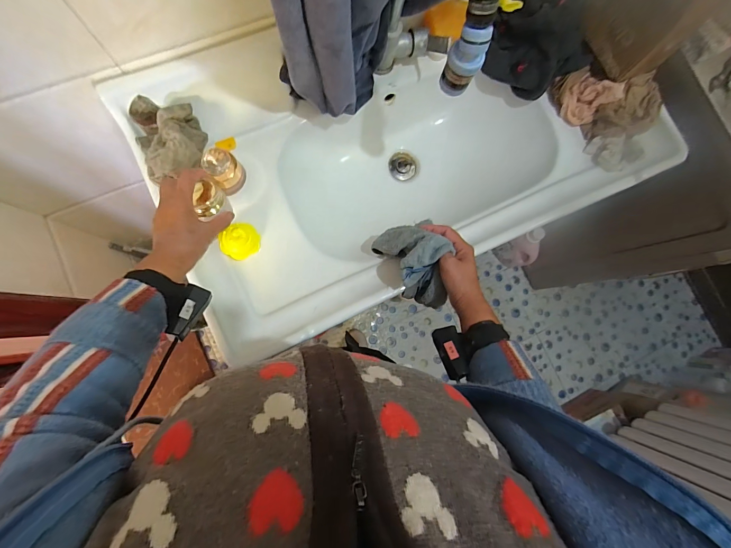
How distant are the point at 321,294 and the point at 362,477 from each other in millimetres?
436

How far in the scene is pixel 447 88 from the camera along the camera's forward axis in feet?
1.501

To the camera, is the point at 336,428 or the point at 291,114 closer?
the point at 336,428

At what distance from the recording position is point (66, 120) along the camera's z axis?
54.9 centimetres

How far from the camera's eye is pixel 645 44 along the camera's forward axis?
554mm

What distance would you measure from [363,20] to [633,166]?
1.790ft

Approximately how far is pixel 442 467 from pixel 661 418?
138.1 cm

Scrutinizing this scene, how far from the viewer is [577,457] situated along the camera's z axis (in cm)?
21.4

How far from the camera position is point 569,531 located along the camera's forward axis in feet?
0.576

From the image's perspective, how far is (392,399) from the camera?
8.90 inches

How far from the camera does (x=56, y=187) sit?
2.270 ft

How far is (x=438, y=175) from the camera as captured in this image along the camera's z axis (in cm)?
77.4

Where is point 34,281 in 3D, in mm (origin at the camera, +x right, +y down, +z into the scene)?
(-616, 13, 633)

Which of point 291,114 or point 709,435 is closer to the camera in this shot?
point 291,114

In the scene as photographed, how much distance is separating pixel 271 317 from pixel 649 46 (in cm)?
75.6

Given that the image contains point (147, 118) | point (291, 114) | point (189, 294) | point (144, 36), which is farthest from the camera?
point (291, 114)

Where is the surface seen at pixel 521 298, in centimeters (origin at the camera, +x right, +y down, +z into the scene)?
(64.9, 10.0, 141.6)

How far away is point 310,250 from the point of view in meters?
0.610

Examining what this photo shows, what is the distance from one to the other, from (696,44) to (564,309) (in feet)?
3.258

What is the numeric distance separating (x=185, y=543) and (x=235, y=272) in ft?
1.526

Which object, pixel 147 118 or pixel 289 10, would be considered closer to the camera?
pixel 289 10

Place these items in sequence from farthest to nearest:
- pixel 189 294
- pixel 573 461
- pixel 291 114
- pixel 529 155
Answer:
pixel 529 155
pixel 291 114
pixel 189 294
pixel 573 461

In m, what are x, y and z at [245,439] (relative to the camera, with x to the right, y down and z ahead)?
(-0.065, 0.089, 0.184)
